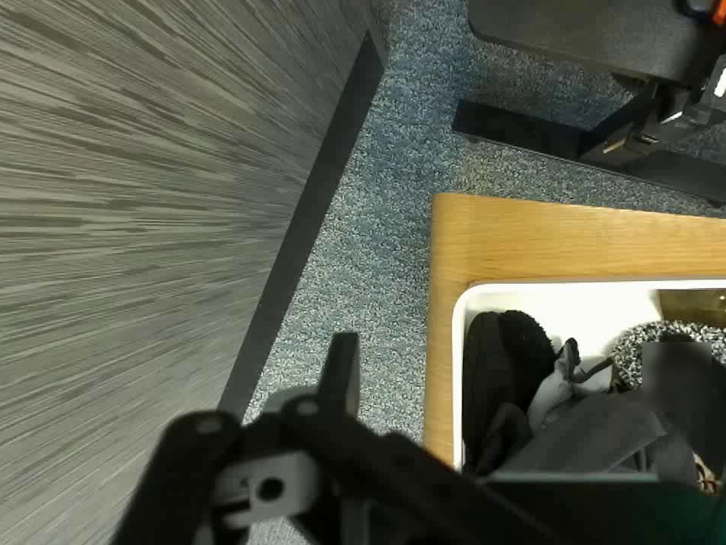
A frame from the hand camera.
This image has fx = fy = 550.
Prompt: Okay, the surface at (277,450) versus the surface at (493,359): which one's closer to the camera?
Response: The surface at (277,450)

Prompt: Please tell me the depth of the surface at (369,412) as seen from the camera.
Response: Approx. 1347 mm

Prompt: From this vantage point, how far off is the surface at (436,151)?
Response: Approx. 1266 mm

Prompt: Tell me which of the surface at (150,409) and the surface at (570,146) sits nearer to the lens.
Response: The surface at (150,409)

Prompt: Please report the distance between the lens and the surface at (93,34).
Response: Approx. 387 mm

Prompt: If you stretched a string from the surface at (436,151) straight to the surface at (493,359), how long would it be?
Response: Approx. 854 mm

Prompt: How far does the surface at (277,450) sit from the surface at (369,412)?
Response: Approx. 1272 mm

